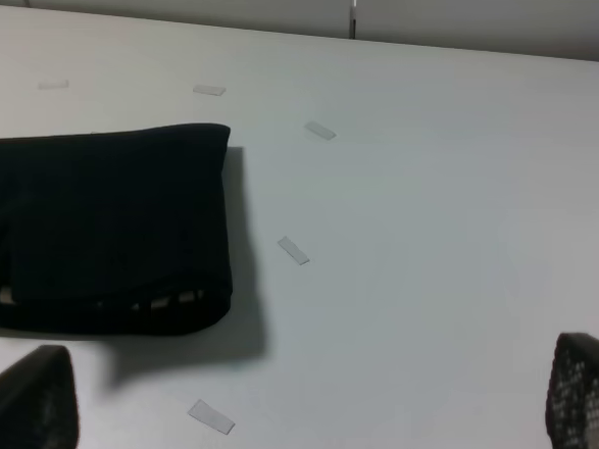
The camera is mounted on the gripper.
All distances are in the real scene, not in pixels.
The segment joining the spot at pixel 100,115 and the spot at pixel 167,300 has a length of 10 inches.
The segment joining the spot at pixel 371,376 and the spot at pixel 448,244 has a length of 5 inches.
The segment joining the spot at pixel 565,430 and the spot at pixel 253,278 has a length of 14 inches.
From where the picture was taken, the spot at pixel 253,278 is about 19 inches away.
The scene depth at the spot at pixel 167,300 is 17 inches.
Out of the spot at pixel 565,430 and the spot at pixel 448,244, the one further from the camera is the spot at pixel 448,244.
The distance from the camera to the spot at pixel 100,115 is 24 inches.
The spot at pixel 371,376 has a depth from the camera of 17 inches.
